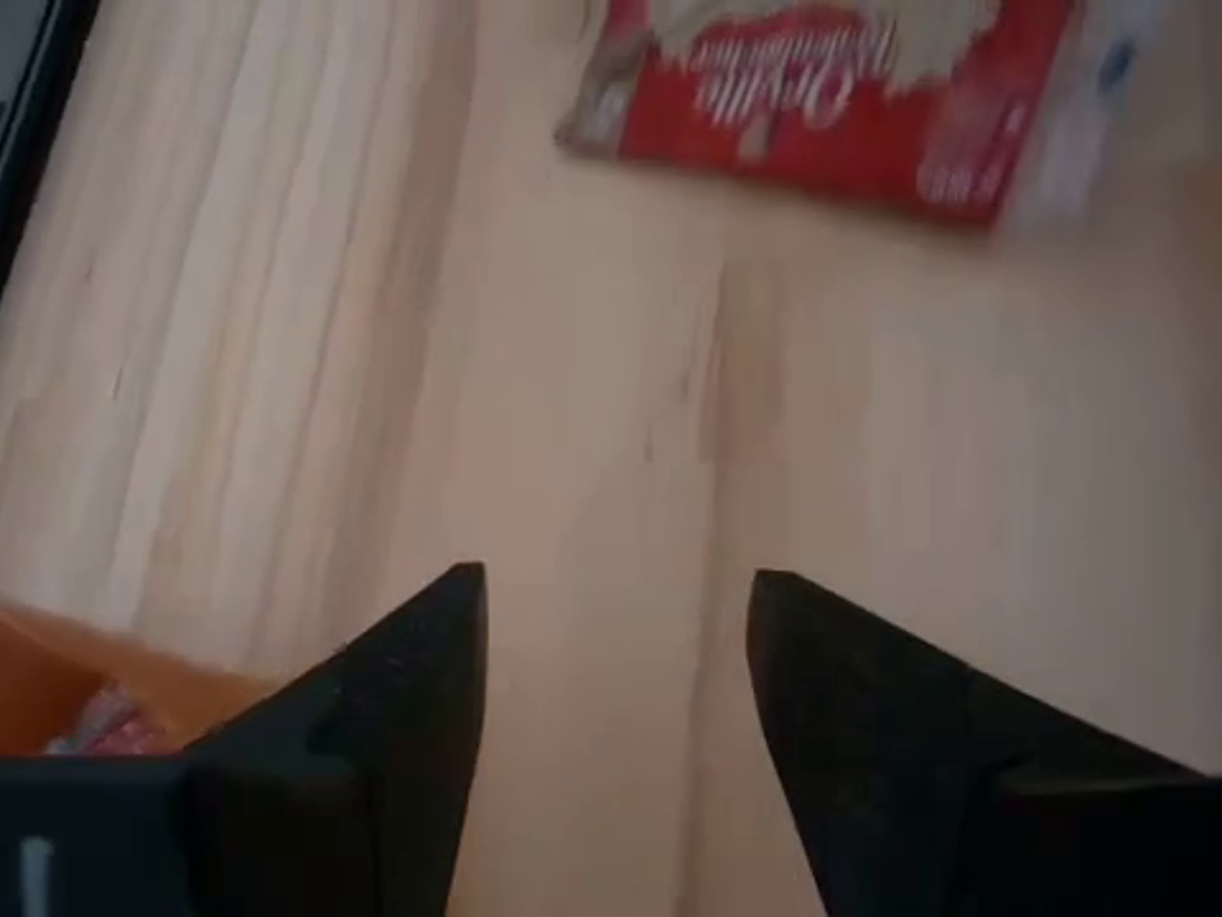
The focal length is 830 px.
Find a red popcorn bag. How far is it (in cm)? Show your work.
Location: (920, 105)
Edges: (571, 113), (1108, 113)
Size in the image = 1108 - 571 = 537 px
Actual size ≈ 19.2 cm
Distance from the camera = focal length × actual size / size in the image = 830 × 19.2 / 537 = 29.7 cm
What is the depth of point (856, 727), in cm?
7.7
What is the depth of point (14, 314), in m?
0.441
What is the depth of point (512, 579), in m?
0.287
